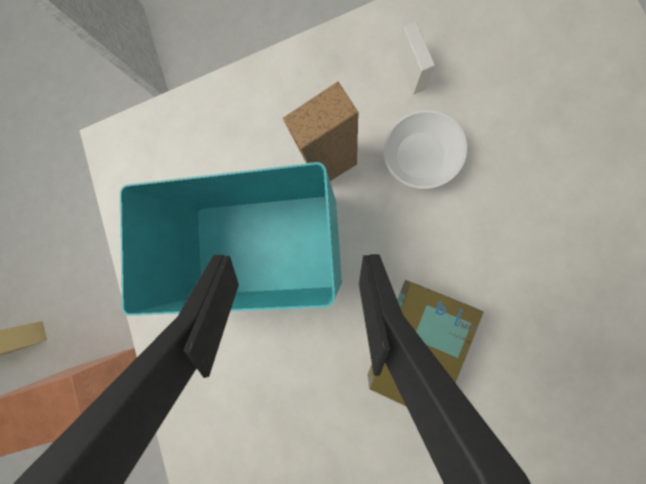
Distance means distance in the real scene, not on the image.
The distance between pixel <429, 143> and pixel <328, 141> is 14.1 centimetres.
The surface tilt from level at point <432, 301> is 0 degrees.
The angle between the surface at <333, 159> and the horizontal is 90 degrees.
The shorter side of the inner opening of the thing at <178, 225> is 10.6 centimetres.
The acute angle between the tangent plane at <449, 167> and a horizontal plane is 49 degrees.
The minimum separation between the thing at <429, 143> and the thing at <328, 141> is 2.8 centimetres.
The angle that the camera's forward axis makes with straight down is 8 degrees.
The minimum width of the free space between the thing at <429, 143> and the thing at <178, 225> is 6.4 centimetres.
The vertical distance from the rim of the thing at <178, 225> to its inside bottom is 10.5 centimetres.
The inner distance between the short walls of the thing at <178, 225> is 17.3 centimetres.
